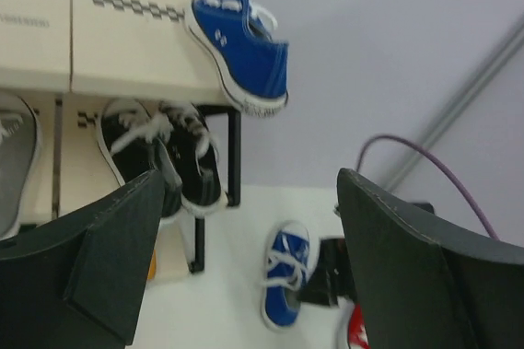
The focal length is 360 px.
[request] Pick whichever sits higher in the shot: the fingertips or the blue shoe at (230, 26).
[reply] The blue shoe at (230, 26).
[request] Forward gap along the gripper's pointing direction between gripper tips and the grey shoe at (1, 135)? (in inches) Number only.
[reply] 6.9
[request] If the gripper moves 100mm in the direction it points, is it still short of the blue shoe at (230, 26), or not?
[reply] Yes.
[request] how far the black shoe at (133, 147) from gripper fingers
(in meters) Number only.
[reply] 0.369
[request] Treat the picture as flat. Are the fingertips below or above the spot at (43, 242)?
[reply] Above.
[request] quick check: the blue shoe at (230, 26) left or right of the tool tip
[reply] left
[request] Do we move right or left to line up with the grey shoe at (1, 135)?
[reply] left
